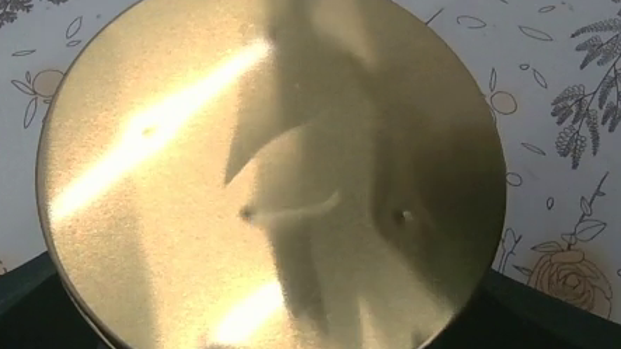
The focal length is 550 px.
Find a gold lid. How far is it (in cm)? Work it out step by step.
Position in the image: (271, 187)
Endpoints: (109, 25), (428, 344)
Span in the image = √((428 - 109)² + (344 - 25)²) = 451 px
Actual span ≈ 7.7 cm
Depth = focal length · actual span / span in the image = 550 · 7.7 / 451 = 9.4 cm
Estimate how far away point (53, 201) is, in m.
0.088
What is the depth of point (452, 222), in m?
0.091
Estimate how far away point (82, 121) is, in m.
0.093
